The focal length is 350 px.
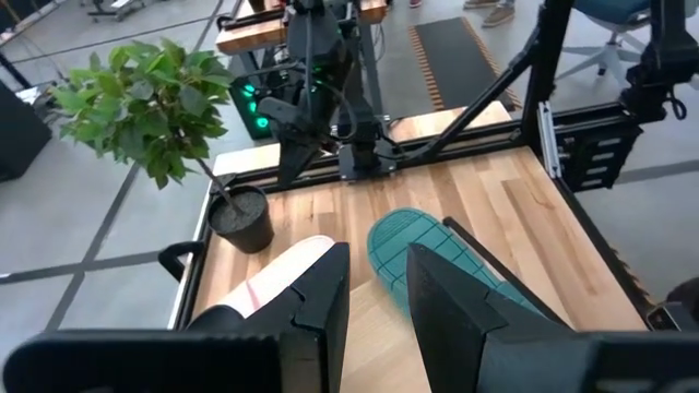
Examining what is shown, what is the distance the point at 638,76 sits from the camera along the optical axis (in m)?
0.725

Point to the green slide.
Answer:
[402,236]

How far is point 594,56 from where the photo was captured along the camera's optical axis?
86.52 inches

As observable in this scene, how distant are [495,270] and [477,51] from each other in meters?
2.756

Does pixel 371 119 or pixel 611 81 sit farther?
pixel 611 81

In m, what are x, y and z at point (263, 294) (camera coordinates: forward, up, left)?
(0.591, -0.158, 0.147)

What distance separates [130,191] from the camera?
2.430 m

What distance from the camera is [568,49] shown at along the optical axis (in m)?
2.359

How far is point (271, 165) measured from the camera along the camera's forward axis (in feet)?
2.938

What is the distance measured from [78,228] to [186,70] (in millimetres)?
2421

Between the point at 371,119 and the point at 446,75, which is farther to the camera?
the point at 446,75

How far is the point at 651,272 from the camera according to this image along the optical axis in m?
1.389

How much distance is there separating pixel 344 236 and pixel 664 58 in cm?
69.8

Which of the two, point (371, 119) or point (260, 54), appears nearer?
point (371, 119)

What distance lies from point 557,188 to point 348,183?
0.428m

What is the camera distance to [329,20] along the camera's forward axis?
488 mm

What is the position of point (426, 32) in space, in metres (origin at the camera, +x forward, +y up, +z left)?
(3.098, 1.473, -0.656)

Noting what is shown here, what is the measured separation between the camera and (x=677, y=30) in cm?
65.7
